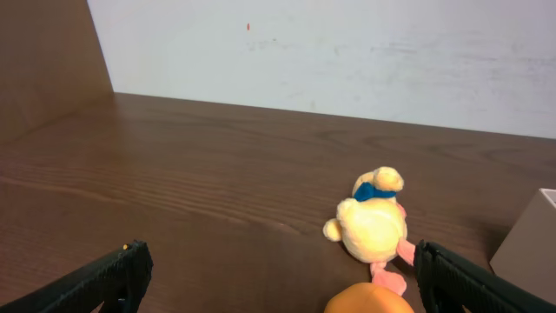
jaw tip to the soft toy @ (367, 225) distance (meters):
0.191
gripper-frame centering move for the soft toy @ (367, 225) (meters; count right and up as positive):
0.083, -0.102
